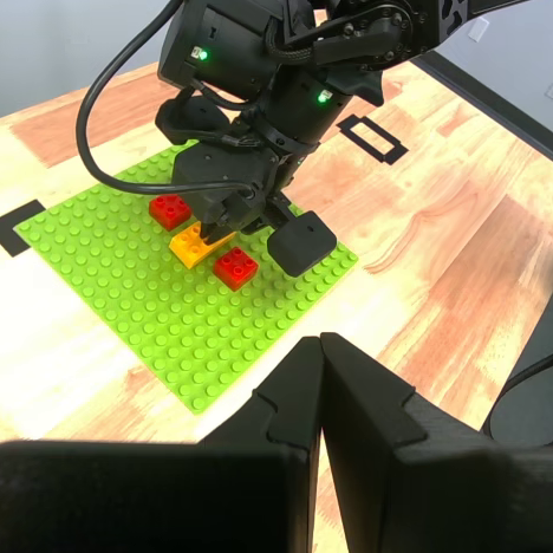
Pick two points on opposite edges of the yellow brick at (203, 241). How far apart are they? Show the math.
Real size ~ 3.4 cm
Endpoints: (191, 225), (211, 252)
Size in the image = sqrt((211 - 191)**2 + (252 - 225)**2) = 34 px
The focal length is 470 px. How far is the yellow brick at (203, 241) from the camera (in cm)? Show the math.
Depth = focal length * real size / size in the image = 470 * 3.4 / 34 = 47.0 cm
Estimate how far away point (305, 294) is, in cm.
47.9
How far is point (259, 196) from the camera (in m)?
0.340
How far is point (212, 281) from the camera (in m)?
0.459
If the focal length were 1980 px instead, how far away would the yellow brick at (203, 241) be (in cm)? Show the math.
Depth = focal length * real size / size in the image = 1980 * 3.4 / 34 = 198.0 cm
